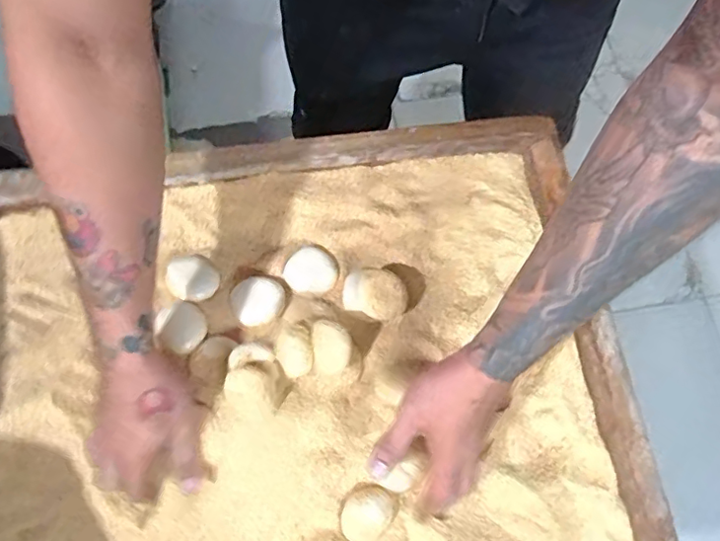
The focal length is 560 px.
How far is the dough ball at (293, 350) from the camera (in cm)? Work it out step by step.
Opposite edges: (293, 323), (293, 379)
True size ~ 5.2 cm
Apparent size = 379 - 323 = 56 px
Distance = focal length * true size / apparent size = 560 * 5.2 / 56 = 52.0 cm
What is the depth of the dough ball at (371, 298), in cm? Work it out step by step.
Opposite edges: (341, 295), (408, 295)
True size ~ 6.8 cm
Apparent size = 408 - 341 = 67 px
Distance = focal length * true size / apparent size = 560 * 6.8 / 67 = 56.8 cm
